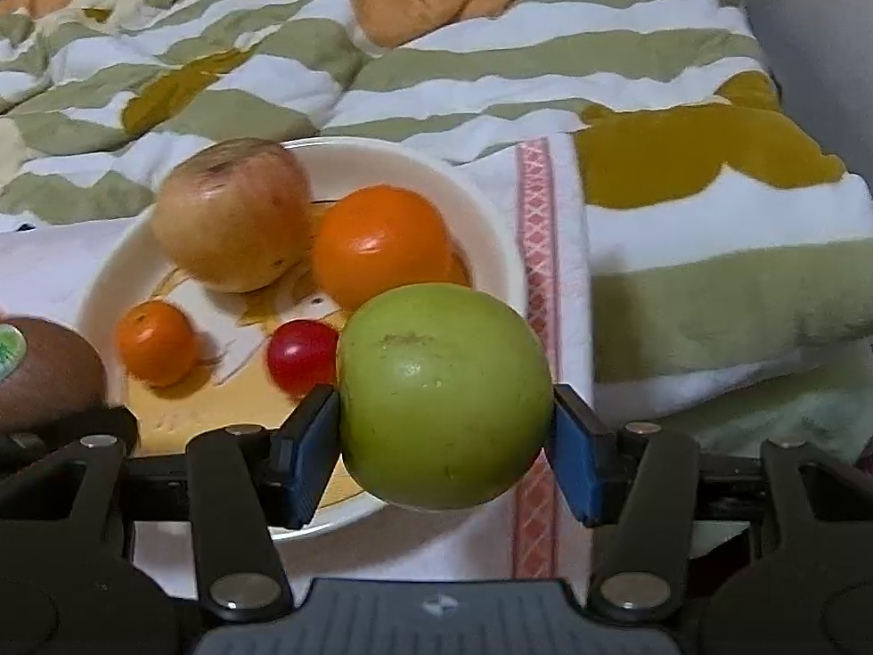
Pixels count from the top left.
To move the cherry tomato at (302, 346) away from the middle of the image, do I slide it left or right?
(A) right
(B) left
B
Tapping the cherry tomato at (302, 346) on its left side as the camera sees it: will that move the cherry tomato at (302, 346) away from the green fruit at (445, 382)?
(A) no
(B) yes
A
